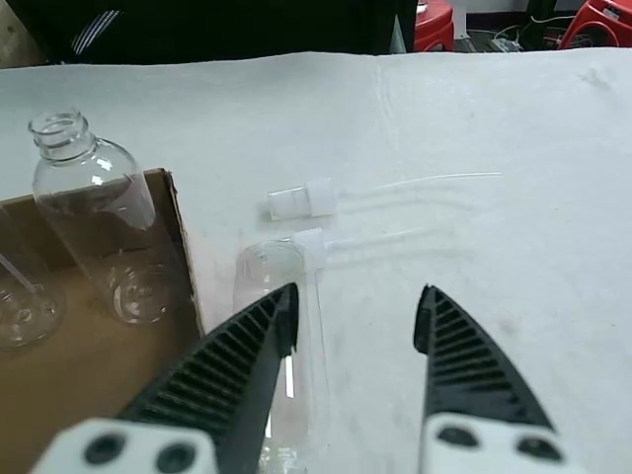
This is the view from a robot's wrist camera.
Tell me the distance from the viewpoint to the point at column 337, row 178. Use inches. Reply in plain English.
The camera is separated from the point at column 337, row 178 by 12.4 inches.
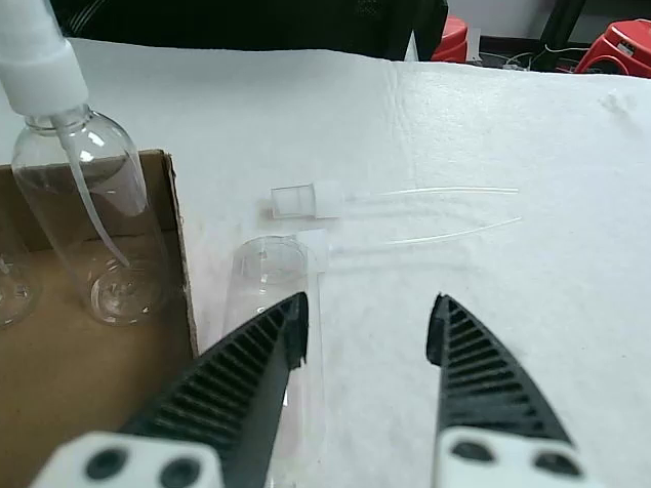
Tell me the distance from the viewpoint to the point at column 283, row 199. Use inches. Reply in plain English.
The camera is separated from the point at column 283, row 199 by 11.1 inches.
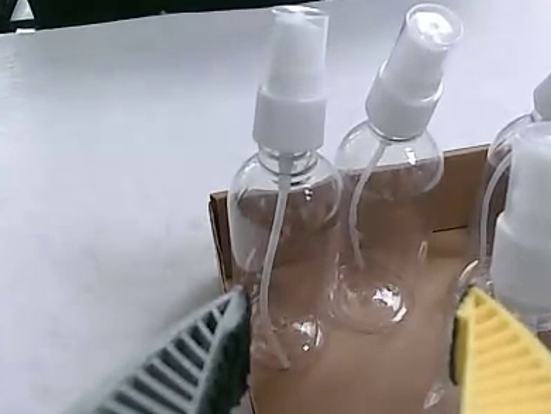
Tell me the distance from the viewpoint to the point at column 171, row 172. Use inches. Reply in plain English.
The camera is separated from the point at column 171, row 172 by 14.8 inches.
